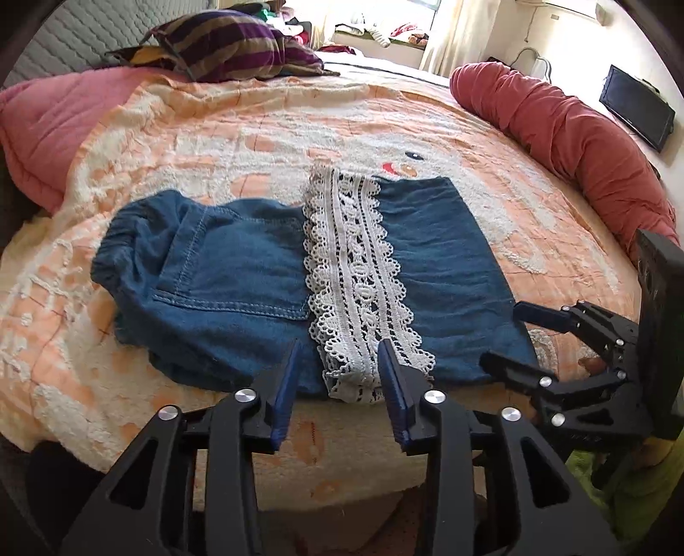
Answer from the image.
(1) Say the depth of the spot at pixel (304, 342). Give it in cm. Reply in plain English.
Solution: The spot at pixel (304, 342) has a depth from the camera of 15.0 centimeters.
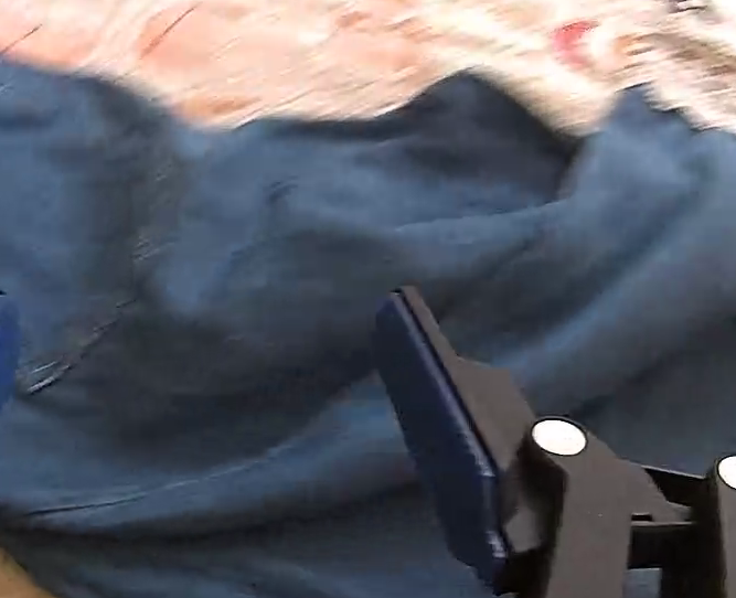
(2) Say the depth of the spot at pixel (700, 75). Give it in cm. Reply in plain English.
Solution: The spot at pixel (700, 75) has a depth from the camera of 28.4 centimeters.
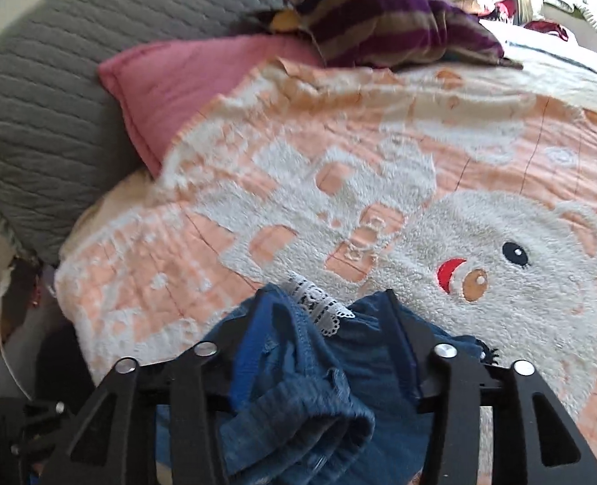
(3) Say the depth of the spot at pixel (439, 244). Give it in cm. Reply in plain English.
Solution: The spot at pixel (439, 244) has a depth from the camera of 25.1 centimeters.
